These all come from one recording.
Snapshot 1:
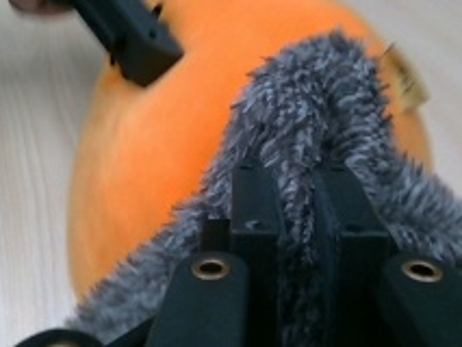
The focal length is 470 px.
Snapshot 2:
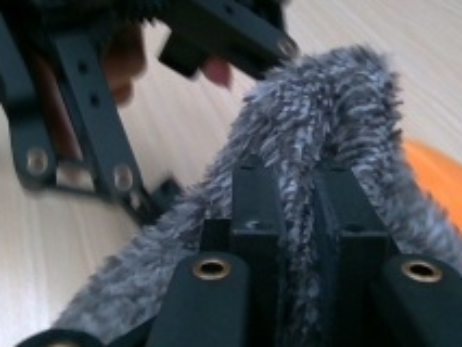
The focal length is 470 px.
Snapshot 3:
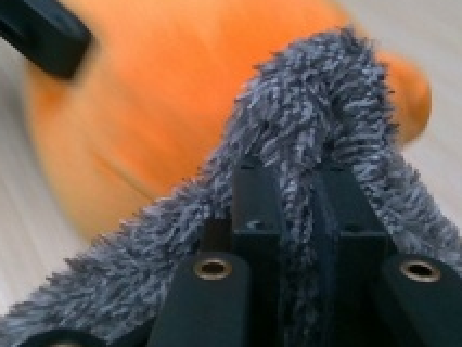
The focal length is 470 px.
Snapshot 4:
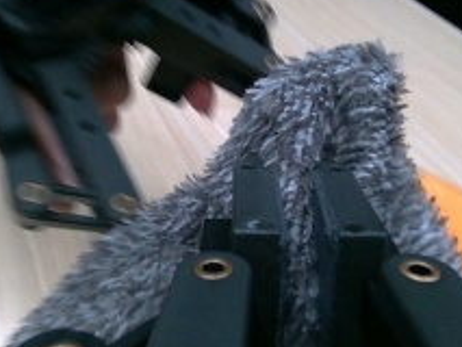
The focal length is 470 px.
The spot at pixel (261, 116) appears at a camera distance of 112 mm.
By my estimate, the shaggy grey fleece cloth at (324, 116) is 108 mm from the camera.
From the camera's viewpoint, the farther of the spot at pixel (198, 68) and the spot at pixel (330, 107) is the spot at pixel (198, 68).
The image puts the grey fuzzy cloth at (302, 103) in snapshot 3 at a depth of 104 mm.
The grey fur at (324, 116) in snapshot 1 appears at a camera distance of 97 mm.
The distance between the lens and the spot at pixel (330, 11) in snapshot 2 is 465 mm.
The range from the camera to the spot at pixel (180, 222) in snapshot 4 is 94 mm.
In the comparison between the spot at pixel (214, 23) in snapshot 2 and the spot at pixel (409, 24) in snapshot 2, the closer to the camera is the spot at pixel (214, 23) in snapshot 2.
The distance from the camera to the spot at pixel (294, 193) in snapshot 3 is 93 mm.
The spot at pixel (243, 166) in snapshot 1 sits 91 mm from the camera.
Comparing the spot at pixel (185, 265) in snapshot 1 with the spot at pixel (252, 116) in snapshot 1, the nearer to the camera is the spot at pixel (185, 265) in snapshot 1.
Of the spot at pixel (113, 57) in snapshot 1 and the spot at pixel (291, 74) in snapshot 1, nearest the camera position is the spot at pixel (291, 74) in snapshot 1.
